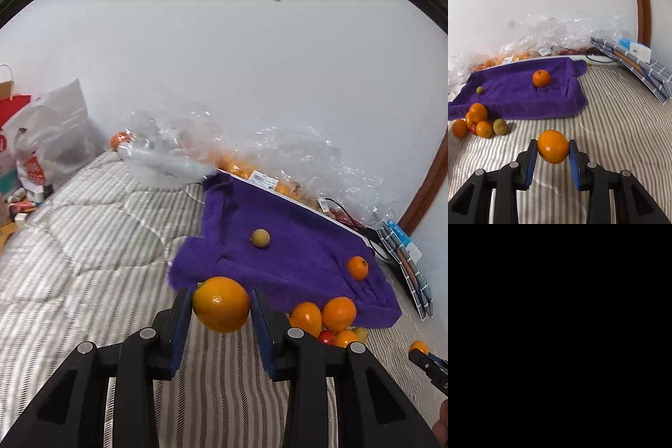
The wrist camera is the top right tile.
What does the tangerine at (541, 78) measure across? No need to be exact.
About 42 millimeters
